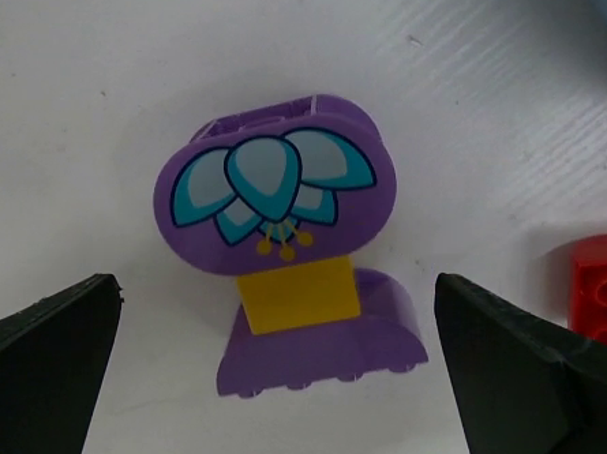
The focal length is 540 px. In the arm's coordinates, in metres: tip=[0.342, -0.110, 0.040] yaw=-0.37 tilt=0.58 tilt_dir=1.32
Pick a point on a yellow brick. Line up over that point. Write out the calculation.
Yellow brick: pixel (311, 293)
Spot straight below the gripper: (272, 285)
Error right in the image ≈ 0.011 m
Error up in the image ≈ -0.001 m
Image right, in the arm's axes = (cos(yaw), sin(yaw)) = (cos(-0.37), sin(-0.37)) = (0.932, -0.362)
Image up, in the arm's axes = (-sin(yaw), cos(yaw)) = (0.362, 0.932)
Move = error right × image right + error up × image up = 0.011 × (0.932, -0.362) + (-0.001) × (0.362, 0.932) = (0.010, -0.005) m
New position = tip + move = (0.342, -0.110) + (0.010, -0.005) = (0.352, -0.115) m
Distance to move = √(0.010² + (-0.005)²) = 0.011 m
Lined up before moving (within 0.02 m)? 0.011 < 0.02, so yes
